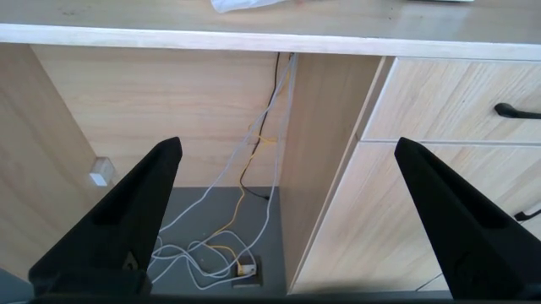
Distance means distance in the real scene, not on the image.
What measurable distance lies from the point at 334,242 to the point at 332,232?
0.164ft

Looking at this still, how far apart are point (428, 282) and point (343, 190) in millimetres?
650

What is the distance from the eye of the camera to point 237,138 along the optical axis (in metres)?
1.030

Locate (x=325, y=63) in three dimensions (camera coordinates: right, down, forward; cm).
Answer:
(10.6, -18.4, 53.4)

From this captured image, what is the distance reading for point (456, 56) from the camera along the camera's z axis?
304mm

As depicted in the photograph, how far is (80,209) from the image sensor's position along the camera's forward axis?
0.998m

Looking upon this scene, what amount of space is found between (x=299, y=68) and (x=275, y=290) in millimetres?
773

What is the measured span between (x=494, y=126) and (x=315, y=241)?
0.397 metres

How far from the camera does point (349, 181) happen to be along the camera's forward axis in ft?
1.553

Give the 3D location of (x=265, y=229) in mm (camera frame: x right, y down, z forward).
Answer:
(-16, 284, 1138)

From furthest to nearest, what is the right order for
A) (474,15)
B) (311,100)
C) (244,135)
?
(244,135) > (311,100) > (474,15)

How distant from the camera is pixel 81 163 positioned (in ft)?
3.248

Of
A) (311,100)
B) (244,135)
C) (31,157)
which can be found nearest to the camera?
(311,100)

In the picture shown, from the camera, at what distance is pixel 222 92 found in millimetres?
879

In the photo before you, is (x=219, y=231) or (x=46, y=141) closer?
(x=46, y=141)

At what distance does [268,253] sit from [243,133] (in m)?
0.476

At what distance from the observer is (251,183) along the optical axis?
4.047 feet

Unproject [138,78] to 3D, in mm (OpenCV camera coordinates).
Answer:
(-396, -246, 836)

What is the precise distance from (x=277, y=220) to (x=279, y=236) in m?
0.064

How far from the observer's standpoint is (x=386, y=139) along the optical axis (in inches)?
16.29

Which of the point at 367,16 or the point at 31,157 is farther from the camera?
the point at 31,157

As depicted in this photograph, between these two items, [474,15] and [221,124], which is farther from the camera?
[221,124]

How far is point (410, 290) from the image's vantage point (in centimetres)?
95.6
